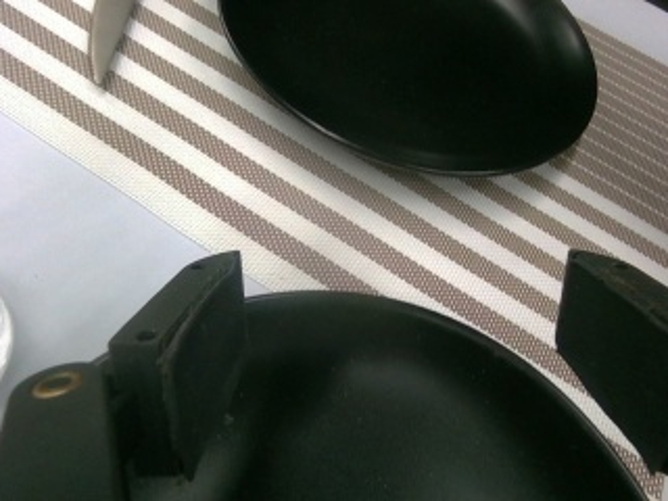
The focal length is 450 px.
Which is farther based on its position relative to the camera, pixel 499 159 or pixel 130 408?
pixel 499 159

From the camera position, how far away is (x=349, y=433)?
146 millimetres

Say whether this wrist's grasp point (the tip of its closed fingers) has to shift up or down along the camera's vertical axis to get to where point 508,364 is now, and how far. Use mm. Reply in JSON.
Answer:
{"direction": "down", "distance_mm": 31}

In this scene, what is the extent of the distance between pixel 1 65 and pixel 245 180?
124mm

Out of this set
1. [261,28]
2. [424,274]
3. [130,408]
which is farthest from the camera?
[261,28]

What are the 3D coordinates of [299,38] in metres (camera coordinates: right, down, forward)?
(-0.018, -0.114, 0.245)

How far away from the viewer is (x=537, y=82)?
25.7cm

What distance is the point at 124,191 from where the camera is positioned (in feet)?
0.638

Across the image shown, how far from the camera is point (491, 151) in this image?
21.9 cm

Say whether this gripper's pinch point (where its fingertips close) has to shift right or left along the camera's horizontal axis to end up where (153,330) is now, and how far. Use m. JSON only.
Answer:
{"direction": "left", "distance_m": 0.043}

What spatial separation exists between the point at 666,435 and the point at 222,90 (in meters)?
0.223

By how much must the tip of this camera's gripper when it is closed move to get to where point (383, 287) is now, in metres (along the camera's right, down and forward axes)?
(0.006, 0.008, 0.082)

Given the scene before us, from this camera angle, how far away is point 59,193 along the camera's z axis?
0.621ft

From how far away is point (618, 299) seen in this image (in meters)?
0.077

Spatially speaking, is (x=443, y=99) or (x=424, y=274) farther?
(x=443, y=99)

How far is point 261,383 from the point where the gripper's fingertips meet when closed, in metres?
0.061

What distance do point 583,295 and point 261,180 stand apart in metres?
0.152

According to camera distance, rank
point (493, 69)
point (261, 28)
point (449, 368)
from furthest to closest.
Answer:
point (493, 69), point (261, 28), point (449, 368)

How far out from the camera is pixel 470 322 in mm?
193

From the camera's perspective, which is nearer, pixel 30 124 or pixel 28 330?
pixel 28 330

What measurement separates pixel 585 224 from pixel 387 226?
11.0cm

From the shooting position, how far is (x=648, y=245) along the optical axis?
0.759ft

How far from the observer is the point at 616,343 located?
0.256 feet

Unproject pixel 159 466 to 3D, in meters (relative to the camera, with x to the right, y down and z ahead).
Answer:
(-0.026, 0.033, 0.069)

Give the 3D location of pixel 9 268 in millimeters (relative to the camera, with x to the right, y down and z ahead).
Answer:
(-119, 7, 172)

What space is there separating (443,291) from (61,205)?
0.162m

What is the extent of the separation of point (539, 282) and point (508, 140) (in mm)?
74
